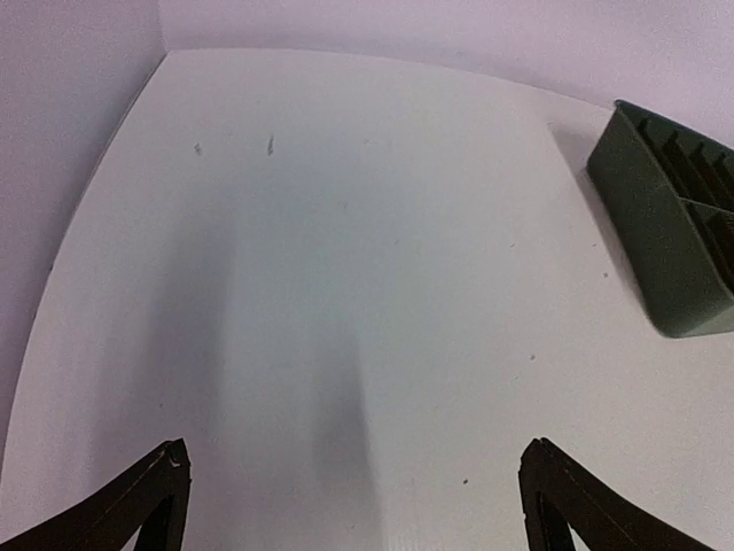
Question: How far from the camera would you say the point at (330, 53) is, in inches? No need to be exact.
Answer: 16 inches

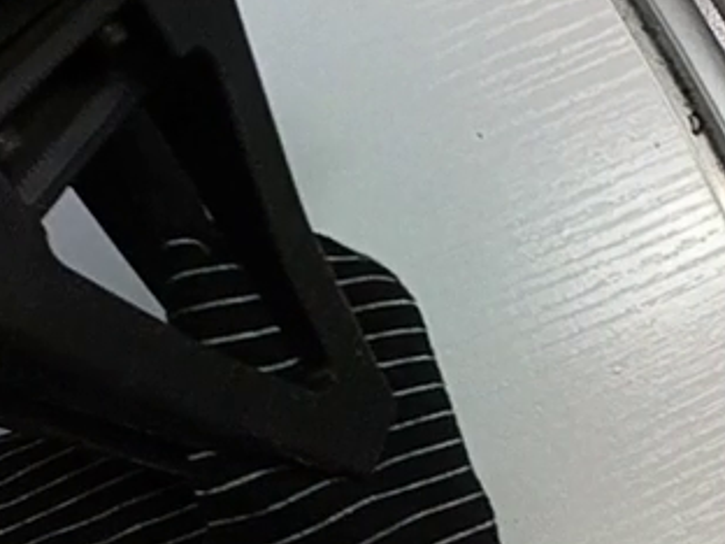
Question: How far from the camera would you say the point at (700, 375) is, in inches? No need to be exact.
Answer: 6 inches

